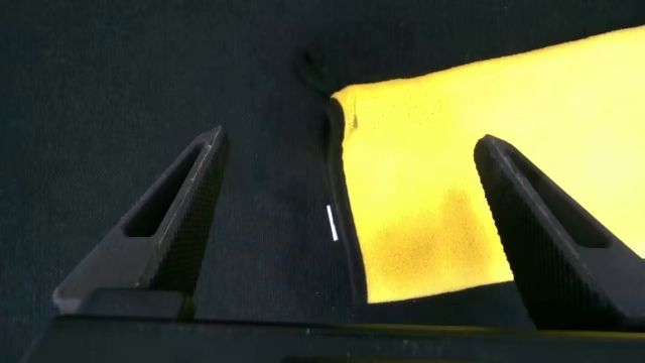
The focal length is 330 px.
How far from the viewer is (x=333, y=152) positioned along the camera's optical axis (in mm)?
201

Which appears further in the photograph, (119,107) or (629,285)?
(119,107)

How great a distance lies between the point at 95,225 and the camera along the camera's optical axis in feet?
0.693

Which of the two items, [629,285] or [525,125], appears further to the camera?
[525,125]

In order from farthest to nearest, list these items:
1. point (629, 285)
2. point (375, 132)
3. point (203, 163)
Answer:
point (375, 132)
point (203, 163)
point (629, 285)

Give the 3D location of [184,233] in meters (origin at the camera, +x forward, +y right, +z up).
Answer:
(0.087, -0.035, -0.014)

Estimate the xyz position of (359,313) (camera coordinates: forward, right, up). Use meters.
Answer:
(0.213, 0.028, -0.087)

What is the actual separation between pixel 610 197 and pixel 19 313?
0.381 metres

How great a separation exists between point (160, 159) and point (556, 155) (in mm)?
256

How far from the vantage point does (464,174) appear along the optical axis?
204 mm

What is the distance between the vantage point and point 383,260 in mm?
197

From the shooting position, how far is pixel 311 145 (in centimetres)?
21.9

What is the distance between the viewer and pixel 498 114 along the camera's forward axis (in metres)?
0.205

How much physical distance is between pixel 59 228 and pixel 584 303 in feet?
0.874

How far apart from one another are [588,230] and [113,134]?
0.250m

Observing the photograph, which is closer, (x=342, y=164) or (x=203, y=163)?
(x=203, y=163)

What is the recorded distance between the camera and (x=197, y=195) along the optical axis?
9.5cm

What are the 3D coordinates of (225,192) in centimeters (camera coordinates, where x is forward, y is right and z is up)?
(21.6, -6.1, -0.8)

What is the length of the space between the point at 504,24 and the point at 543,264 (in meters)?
0.203

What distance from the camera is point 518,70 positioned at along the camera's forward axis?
204 mm

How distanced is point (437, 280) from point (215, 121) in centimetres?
17.5

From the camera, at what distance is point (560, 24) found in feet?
0.736

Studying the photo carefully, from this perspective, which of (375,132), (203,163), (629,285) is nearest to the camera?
(629,285)
